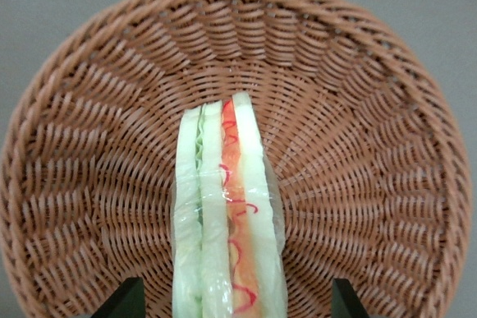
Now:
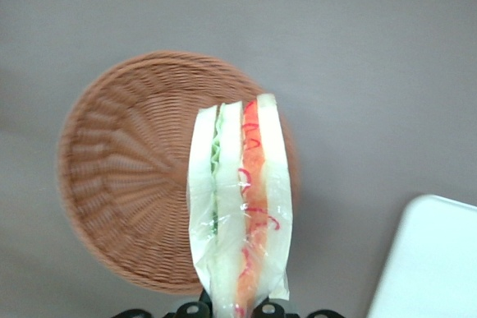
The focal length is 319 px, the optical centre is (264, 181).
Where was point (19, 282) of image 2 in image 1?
out of view
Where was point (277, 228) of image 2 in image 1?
moved
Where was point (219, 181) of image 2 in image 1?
moved
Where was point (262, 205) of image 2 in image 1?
moved
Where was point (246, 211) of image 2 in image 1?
moved
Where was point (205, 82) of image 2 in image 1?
[327, 60]
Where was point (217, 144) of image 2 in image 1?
moved
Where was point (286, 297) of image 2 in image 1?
moved
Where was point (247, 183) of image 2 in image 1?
moved
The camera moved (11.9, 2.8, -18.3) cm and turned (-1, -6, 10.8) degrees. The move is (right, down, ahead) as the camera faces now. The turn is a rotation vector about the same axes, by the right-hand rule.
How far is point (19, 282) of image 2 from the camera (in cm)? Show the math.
Same point in image 1: out of view, so can't triangulate
Depth ≈ 47.0 cm
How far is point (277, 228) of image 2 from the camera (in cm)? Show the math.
Same point in image 1: it moved, so can't triangulate
Depth ≈ 13.9 cm
